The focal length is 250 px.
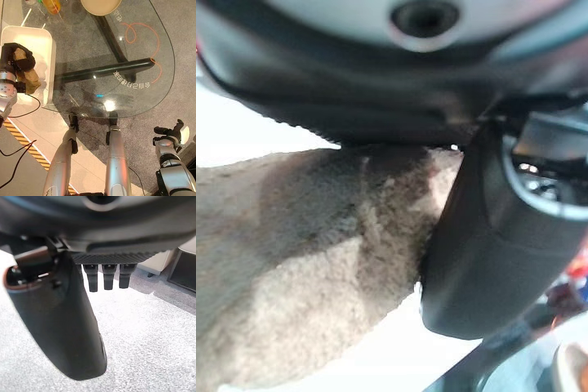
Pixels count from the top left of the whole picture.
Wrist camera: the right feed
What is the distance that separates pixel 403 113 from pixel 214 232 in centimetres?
6.6

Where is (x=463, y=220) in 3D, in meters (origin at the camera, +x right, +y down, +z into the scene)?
(0.020, 0.007, 0.067)

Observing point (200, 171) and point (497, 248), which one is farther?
point (200, 171)

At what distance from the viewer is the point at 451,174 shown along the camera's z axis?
0.091 m

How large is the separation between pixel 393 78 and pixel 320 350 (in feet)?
0.253

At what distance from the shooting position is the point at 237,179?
0.086 meters

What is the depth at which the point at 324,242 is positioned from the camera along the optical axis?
8.2 cm

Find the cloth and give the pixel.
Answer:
(268, 253)

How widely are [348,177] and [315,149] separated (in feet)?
0.059

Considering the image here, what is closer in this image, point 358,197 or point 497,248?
point 497,248

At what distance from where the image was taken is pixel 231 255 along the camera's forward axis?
78 millimetres

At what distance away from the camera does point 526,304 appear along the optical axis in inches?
2.64

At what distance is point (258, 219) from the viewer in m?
0.083

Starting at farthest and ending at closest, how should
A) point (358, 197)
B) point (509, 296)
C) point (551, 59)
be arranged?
point (358, 197) → point (509, 296) → point (551, 59)

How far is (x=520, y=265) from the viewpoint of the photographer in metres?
0.059

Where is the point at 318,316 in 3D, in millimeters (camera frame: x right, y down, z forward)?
(-22, 37, 76)

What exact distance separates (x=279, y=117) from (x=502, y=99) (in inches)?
2.29

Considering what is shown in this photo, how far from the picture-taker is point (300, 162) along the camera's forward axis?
9.4 cm
